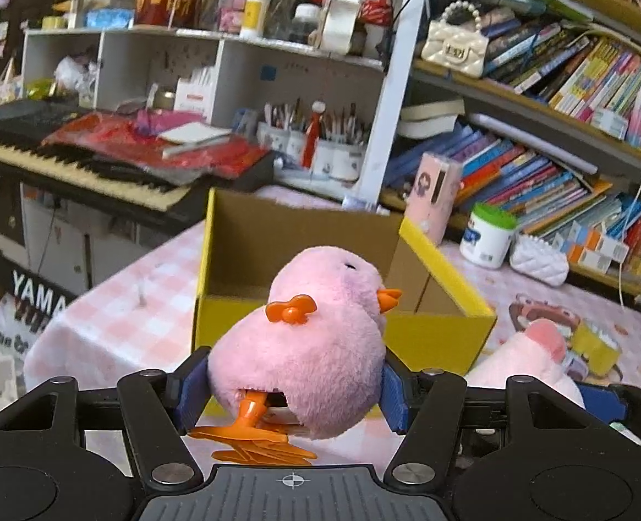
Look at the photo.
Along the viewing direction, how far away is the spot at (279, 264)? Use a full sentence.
In this image, the depth of the spot at (279, 264) is roughly 19.5 inches.
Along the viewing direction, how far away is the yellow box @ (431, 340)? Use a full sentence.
In this image, the depth of the yellow box @ (431, 340) is roughly 12.3 inches.
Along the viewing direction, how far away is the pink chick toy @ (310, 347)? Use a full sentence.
In this image, the depth of the pink chick toy @ (310, 347) is roughly 4.4 inches.
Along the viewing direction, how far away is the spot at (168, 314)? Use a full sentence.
In this image, the depth of the spot at (168, 314) is roughly 16.3 inches.
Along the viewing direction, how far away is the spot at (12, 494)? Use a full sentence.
In this image, the depth of the spot at (12, 494) is roughly 1.7 inches.
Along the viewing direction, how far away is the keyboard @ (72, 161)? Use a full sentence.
In this image, the depth of the keyboard @ (72, 161) is roughly 27.8 inches.
